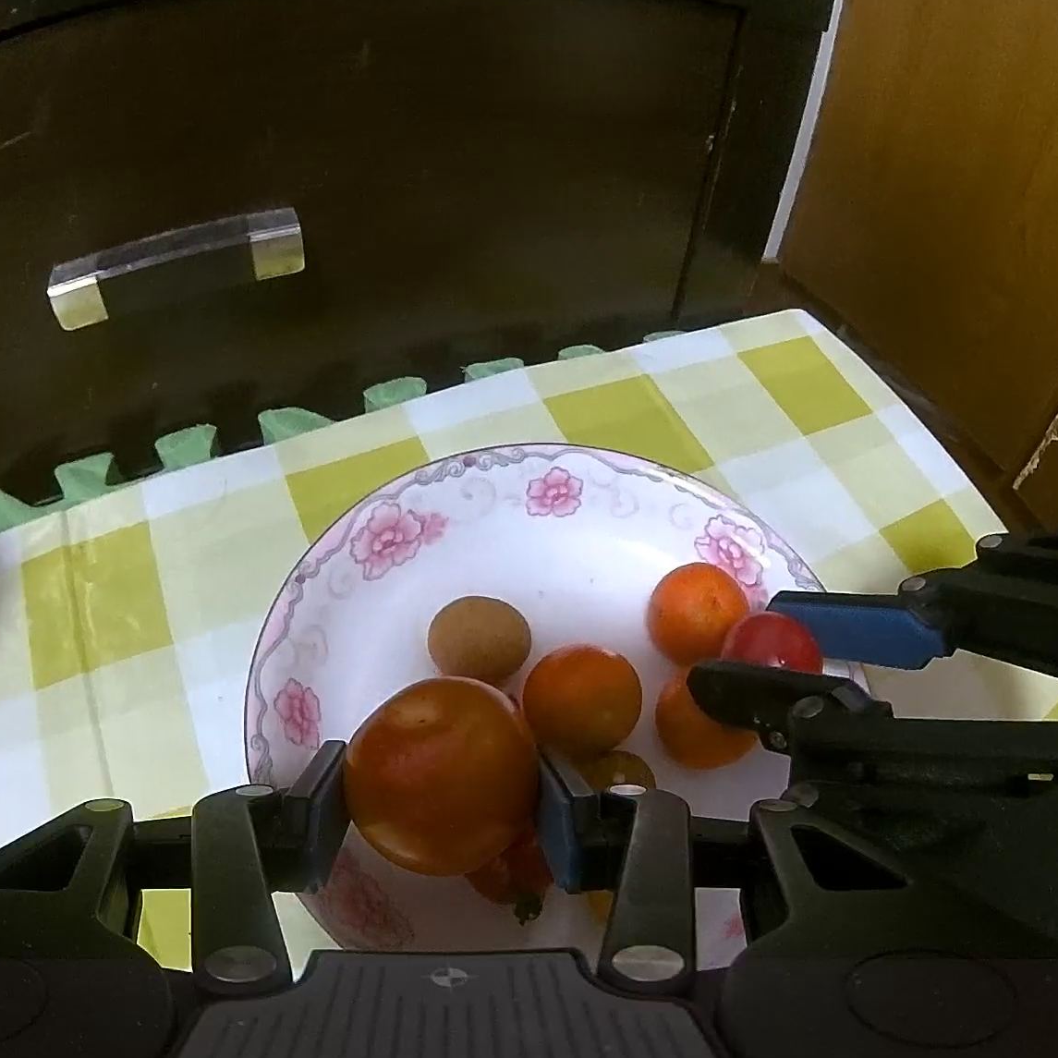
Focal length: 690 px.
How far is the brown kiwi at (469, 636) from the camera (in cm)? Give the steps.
Actual size ≈ 3.0 cm
Opposite edges: (429, 627), (531, 651)
Size in the image = √((531 - 429)² + (651 - 627)²) = 105 px
Depth = focal length · actual size / size in the image = 690 · 3.0 / 105 = 19.7 cm
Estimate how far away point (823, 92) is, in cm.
58.3
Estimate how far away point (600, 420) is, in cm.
28.2
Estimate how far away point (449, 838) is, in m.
0.127
